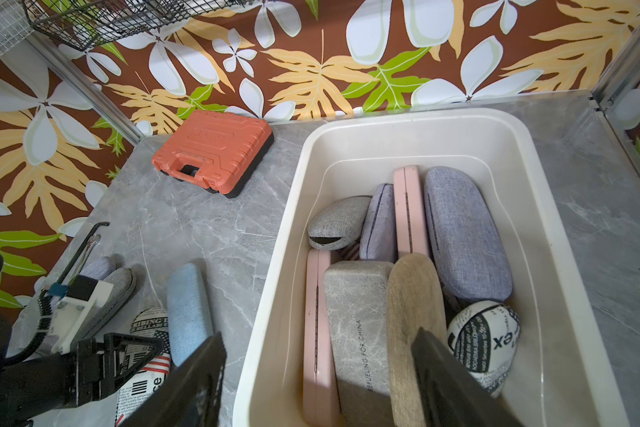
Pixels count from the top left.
[INFO] estimated depth of the marbled grey case located at (356, 314): 9 in
[INFO] lateral move to align with the tan case located at (411, 296): Right 3 in
[INFO] remaining gripper advance to the pink case located at (315, 314): 5 in
